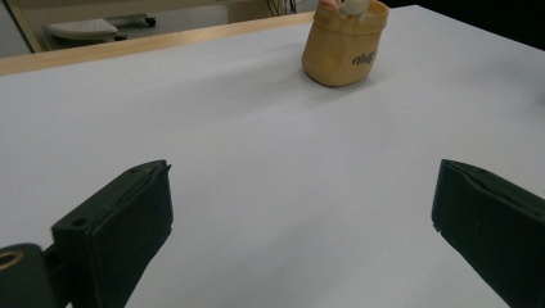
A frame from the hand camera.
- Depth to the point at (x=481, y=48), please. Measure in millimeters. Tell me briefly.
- Depth: 441mm.
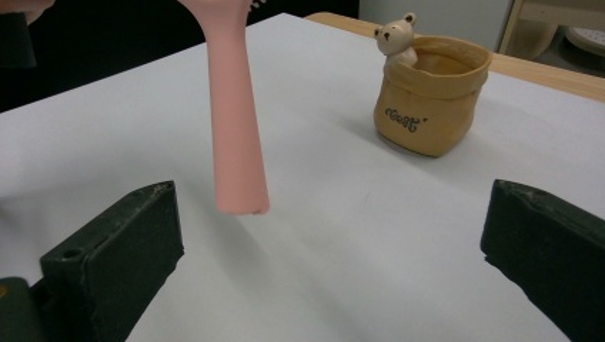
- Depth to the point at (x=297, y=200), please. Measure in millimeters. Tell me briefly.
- Depth: 250mm.
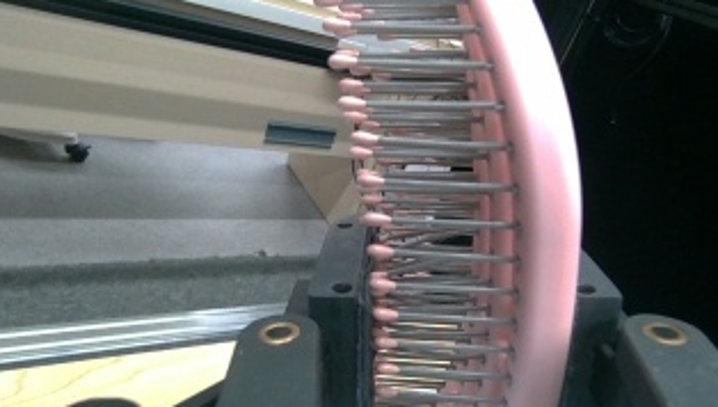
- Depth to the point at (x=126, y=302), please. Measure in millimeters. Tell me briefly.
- Depth: 1253mm.
